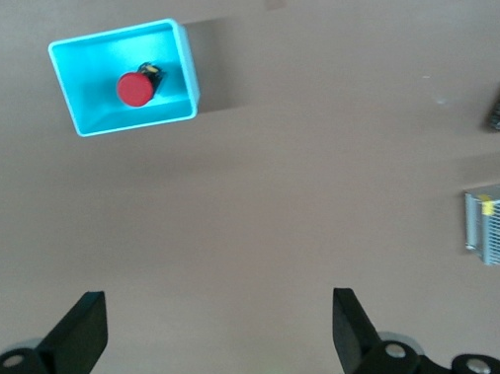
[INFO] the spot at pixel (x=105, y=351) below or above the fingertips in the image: below
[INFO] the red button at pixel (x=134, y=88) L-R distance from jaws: 11 cm left
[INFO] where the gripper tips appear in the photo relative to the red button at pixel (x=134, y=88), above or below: below
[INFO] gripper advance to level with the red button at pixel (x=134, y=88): 26 cm
